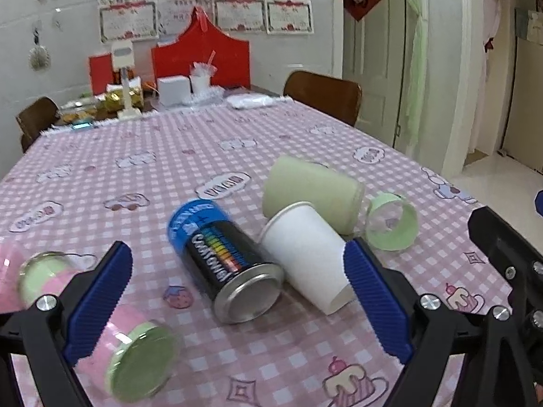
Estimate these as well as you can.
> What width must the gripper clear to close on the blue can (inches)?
2.3 inches.
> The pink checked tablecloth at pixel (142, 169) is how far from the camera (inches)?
19.5 inches.
